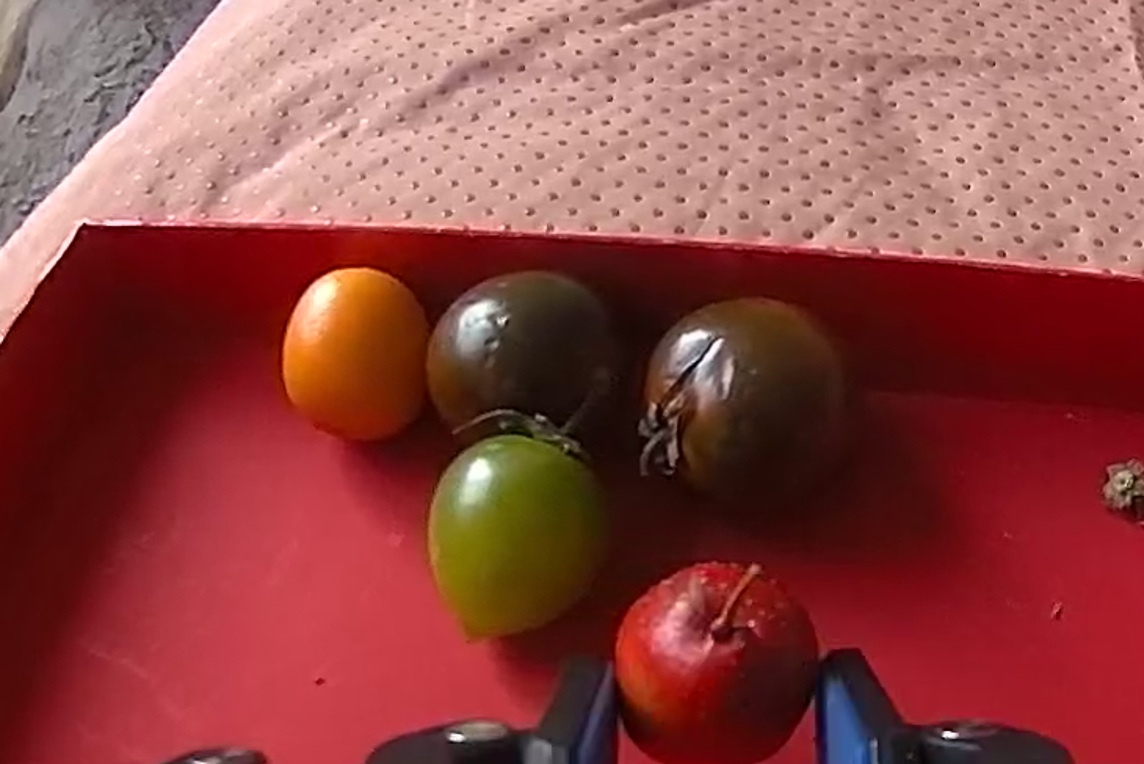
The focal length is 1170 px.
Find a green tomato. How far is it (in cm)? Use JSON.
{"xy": [519, 535], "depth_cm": 18.4}
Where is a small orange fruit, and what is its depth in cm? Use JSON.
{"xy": [354, 352], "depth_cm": 21.0}
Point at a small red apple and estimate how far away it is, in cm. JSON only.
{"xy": [718, 669], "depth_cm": 14.1}
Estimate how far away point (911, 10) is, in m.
0.324
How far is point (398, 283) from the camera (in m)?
0.222
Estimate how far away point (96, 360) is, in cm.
23.4
